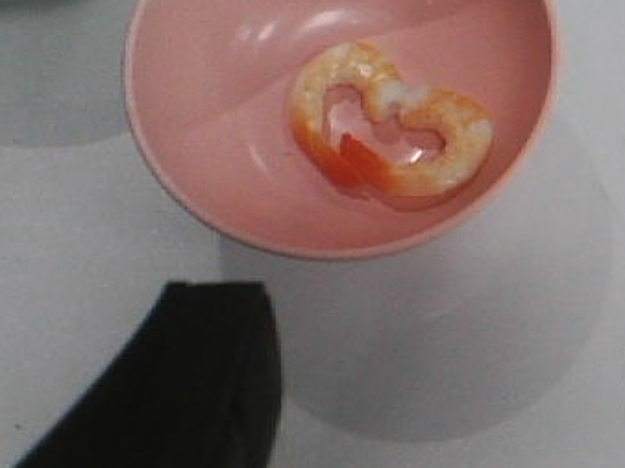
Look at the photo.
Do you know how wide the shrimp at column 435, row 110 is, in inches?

1.5 in wide.

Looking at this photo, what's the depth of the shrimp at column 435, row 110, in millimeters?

The shrimp at column 435, row 110 sits about 318 mm away.

